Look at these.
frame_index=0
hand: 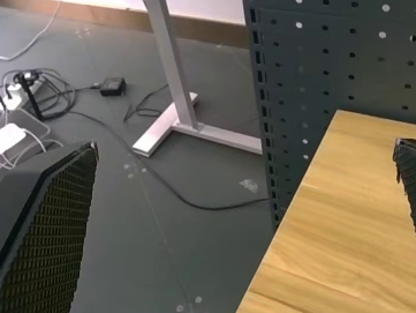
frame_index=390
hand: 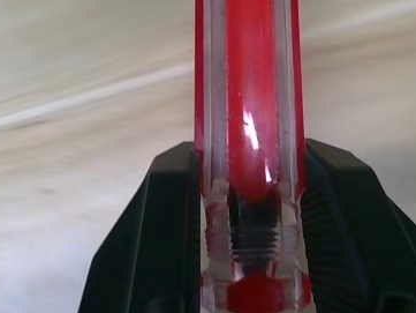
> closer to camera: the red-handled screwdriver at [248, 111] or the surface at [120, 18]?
the red-handled screwdriver at [248, 111]
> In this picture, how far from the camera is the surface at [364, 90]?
about 127 mm
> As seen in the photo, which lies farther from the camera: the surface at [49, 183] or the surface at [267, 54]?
the surface at [49, 183]
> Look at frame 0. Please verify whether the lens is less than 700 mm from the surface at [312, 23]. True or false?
true
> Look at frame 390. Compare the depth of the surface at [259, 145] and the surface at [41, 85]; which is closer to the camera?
the surface at [259, 145]
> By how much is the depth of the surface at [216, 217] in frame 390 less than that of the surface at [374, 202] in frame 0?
266 mm
